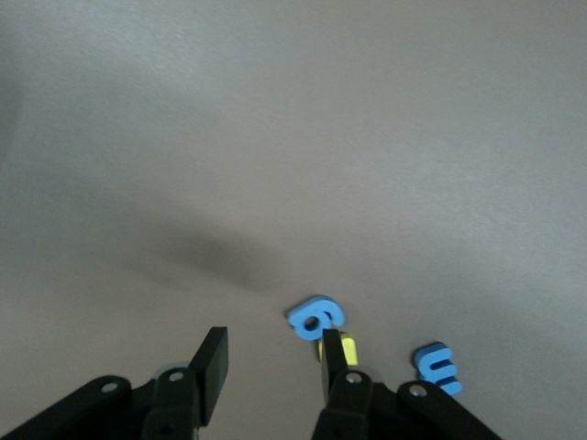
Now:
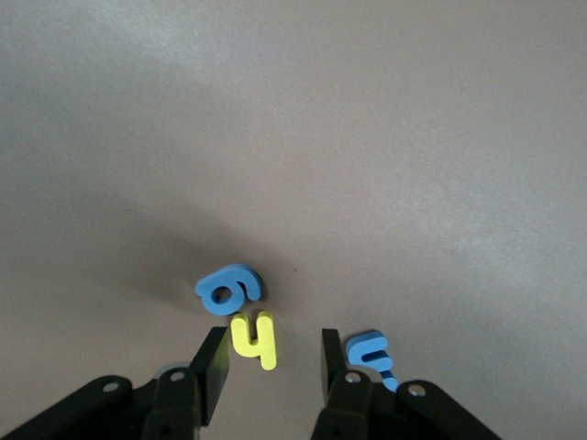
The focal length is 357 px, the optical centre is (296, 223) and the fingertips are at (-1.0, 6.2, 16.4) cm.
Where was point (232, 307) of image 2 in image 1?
[320, 333]
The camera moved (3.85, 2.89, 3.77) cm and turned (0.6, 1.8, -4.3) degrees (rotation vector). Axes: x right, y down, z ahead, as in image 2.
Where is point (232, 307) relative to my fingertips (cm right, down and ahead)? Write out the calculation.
Same point in image 1: (320, 333)
Lens distortion: small
Corrected for the turn = (320, 333) rotated by (-0.6, -1.8, 4.3) degrees = (300, 338)
Shift in x = 300 - 232 = 68 px
Pixels from centre = 300 - 296 = 4 px
Depth = (focal length * move right - pixels from centre * move ahead) / shift = (357 * 3.85 - 4 * 3.77) / 68 = (1374.45 - 15.08) / 68 = 1359.37 / 68 = 20.0 cm
Right of the camera = (x - centre x) * depth / focal length = (232 - 296) * 20.0 / 357 = -3.6 cm
Down from the camera = (y - centre y) * depth / focal length = (307 - 223) * 20.0 / 357 = 4.7 cm
Offset = (right, down, depth) - fingertips = (-3.6, 4.7, 20.0) - (-1.0, 6.2, 16.4) = (-2.6, -1.5, 3.6) cm
Would closing now pinch that exact spot? no
